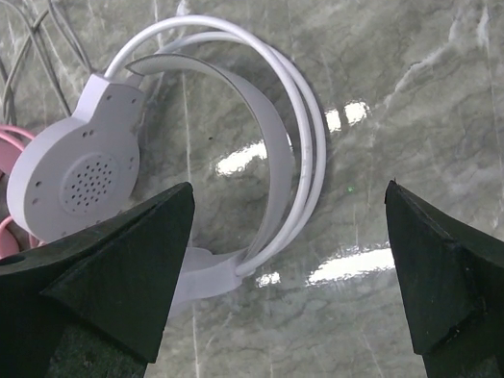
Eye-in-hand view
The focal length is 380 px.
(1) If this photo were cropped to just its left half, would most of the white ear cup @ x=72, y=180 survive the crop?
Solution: yes
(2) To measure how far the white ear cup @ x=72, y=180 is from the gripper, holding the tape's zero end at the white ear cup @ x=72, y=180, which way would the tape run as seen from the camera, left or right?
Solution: right
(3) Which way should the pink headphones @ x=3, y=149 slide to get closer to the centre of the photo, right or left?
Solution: right
